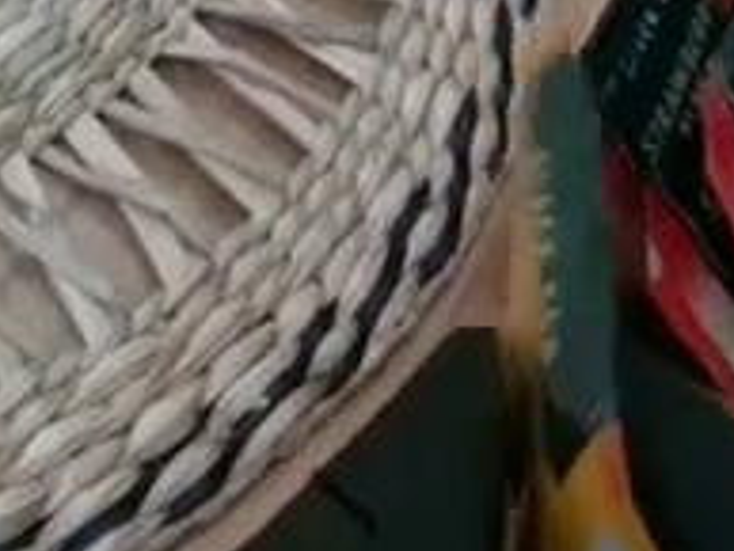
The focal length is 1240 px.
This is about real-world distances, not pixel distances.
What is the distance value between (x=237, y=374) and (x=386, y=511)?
119mm

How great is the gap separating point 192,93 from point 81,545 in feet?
0.264

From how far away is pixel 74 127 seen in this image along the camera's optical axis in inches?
8.11

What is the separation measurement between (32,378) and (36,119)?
47mm

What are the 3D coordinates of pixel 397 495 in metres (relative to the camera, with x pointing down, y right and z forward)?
(0.013, 0.002, 0.074)

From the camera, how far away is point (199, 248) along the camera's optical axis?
19.9 centimetres

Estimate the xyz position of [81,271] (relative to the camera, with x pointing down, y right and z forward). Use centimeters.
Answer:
(-0.1, -4.4, 19.3)

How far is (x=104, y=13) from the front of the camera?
218mm

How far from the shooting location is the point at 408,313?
0.203 metres

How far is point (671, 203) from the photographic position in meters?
0.153

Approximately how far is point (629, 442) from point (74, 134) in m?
0.145

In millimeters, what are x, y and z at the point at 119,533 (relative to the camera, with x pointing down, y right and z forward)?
(35, -34, 175)

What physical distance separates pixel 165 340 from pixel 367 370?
0.032 meters

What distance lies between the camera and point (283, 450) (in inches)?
7.35

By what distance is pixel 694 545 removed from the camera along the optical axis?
2.69 inches

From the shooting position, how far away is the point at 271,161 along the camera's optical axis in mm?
211

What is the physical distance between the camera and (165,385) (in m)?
0.186
